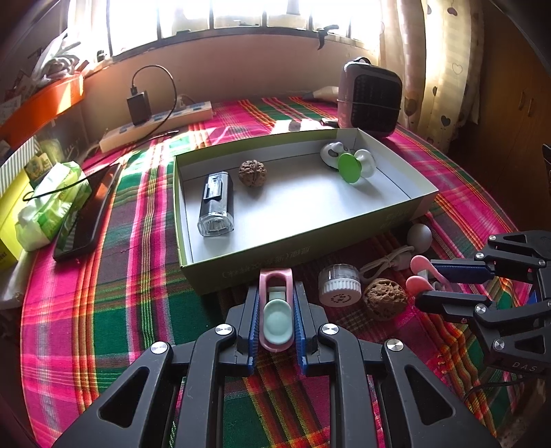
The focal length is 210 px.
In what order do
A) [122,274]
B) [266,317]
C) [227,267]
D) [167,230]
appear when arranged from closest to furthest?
1. [266,317]
2. [227,267]
3. [122,274]
4. [167,230]

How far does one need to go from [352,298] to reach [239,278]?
0.072 meters

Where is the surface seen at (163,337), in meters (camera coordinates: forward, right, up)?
(0.114, -0.074, -0.068)

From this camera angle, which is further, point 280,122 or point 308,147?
point 280,122

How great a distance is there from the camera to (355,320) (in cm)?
12.6

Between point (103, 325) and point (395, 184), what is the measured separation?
0.327m

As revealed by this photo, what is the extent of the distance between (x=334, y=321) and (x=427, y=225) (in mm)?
152

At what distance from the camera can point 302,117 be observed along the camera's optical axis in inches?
14.76

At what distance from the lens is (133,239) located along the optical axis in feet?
0.542

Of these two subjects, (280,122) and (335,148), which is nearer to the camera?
(335,148)

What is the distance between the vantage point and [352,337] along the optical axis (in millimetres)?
72

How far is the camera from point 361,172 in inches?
8.38

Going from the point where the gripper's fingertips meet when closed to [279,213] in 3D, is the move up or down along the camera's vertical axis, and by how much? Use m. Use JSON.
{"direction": "up", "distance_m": 0.053}

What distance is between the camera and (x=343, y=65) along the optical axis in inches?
18.97

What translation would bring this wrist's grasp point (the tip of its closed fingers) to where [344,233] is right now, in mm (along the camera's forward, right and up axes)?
(13, 48, 35)

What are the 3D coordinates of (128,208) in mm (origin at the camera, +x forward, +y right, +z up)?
(194, -162, 29)

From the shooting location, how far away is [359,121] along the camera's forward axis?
29.3 centimetres

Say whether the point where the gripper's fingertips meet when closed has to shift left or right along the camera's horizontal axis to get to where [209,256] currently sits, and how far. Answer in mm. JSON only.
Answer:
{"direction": "left", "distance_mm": 49}

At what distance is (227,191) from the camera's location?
17.7cm

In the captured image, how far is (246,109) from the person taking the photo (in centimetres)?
40.8

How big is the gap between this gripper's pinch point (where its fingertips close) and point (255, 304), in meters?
0.034

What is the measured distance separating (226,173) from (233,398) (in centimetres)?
18.4

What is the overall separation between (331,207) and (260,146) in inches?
4.18

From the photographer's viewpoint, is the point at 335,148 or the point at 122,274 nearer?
the point at 122,274

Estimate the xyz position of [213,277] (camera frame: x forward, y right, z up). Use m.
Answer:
(0.122, -0.037, -0.026)

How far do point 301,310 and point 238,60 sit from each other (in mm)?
591

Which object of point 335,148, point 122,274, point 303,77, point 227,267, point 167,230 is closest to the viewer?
point 227,267
